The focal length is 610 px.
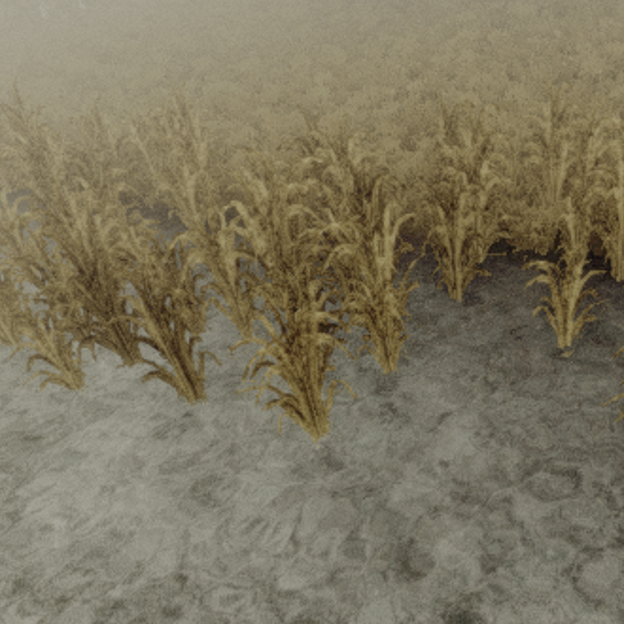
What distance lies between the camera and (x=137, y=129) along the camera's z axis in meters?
10.6

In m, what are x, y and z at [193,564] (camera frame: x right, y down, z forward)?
(-0.91, 2.00, 5.41)

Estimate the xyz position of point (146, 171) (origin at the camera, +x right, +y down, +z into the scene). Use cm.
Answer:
(-290, -258, 1101)

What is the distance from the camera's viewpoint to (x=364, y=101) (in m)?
11.7

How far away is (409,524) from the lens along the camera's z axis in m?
5.16

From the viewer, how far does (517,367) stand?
612cm

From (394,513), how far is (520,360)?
208 centimetres

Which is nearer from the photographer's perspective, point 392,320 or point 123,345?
point 392,320

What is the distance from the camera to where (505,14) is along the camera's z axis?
49.3 feet

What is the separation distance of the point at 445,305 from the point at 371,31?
12.6m

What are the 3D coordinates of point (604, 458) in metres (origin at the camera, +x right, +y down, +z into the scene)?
(2.53, 1.24, 5.14)

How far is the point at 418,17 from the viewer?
17.2m

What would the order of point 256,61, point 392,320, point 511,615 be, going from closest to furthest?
point 511,615 → point 392,320 → point 256,61

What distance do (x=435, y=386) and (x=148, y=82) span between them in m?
12.6

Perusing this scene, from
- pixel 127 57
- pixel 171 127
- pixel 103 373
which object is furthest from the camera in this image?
pixel 127 57

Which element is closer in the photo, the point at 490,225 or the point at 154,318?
the point at 154,318

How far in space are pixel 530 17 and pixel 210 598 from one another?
1552 centimetres

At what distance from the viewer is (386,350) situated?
6.22 meters

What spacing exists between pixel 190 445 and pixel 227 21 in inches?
725

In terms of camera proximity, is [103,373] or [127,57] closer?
[103,373]

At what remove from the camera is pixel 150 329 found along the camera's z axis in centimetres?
571

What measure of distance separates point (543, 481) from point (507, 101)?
7817mm

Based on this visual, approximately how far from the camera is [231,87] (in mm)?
14152
